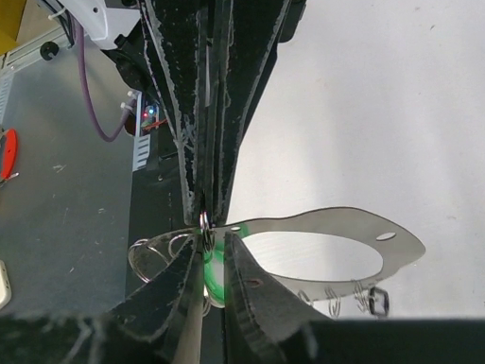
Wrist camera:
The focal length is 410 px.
Q: Point (185, 13) is how far from the camera? Answer in a sentence.
A: Point (185, 13) appears at a camera distance of 0.114 m.
Q: Distance from point (455, 7) to point (205, 165)? Answer in a sentence.
A: The distance of point (205, 165) from point (455, 7) is about 0.464 m.
Q: Distance from camera: which is greater, point (482, 82) or point (205, 165)? Answer in a sentence.
A: When point (482, 82) and point (205, 165) are compared by camera distance, the farther is point (482, 82).
Q: please estimate depth for point (4, 217)
Answer in a sentence.
A: Along the camera's viewing axis, point (4, 217) is 0.652 m out.
